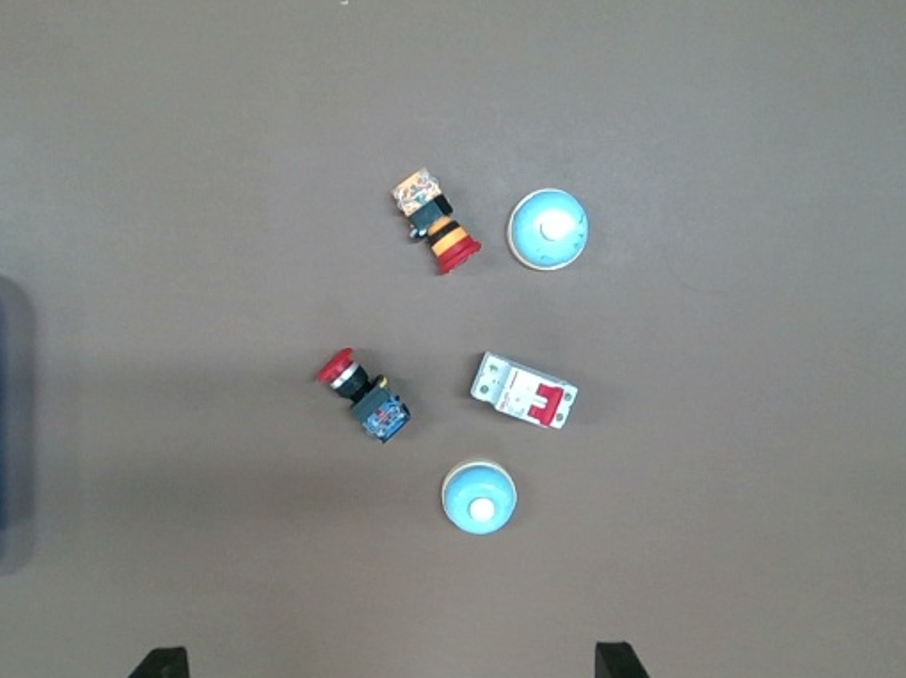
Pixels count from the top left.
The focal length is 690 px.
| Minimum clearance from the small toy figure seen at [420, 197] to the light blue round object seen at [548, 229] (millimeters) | 26 |
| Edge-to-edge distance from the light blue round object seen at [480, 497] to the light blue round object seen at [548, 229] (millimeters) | 165 |
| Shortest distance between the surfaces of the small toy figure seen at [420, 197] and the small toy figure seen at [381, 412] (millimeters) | 96 |
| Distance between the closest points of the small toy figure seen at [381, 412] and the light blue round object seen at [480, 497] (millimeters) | 61 |
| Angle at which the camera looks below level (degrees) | 84 |
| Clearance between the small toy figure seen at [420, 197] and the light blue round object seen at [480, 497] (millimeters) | 162 |
